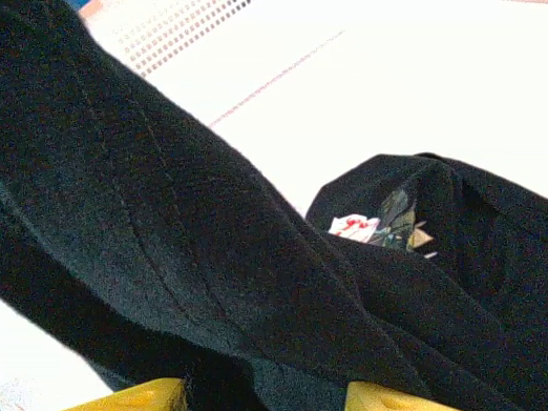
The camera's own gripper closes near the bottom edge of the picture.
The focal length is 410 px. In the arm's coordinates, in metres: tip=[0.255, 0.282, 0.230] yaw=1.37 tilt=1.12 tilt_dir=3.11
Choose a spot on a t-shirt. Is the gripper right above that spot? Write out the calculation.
T-shirt: pixel (190, 232)
Spot straight below the gripper: (266, 399)
Gap right in the picture: about 0.002 m
Gap up in the picture: about 0.016 m
Picture right, in the arm's axes = (cos(yaw), sin(yaw)) = (cos(1.37), sin(1.37)) = (0.199, 0.980)
Picture up, in the arm's axes = (-sin(yaw), cos(yaw)) = (-0.980, 0.199)
Move = gap right * picture right + gap up * picture up = 0.002 * (0.199, 0.980) + 0.016 * (-0.980, 0.199) = (-0.015, 0.005) m
Target = tip + move = (0.255, 0.282) + (-0.015, 0.005) = (0.240, 0.287) m
Distance to move = sqrt((-0.015)^2 + 0.005^2) = 0.016 m
Lined up (within 0.02 m)? 0.016 < 0.02, so yes
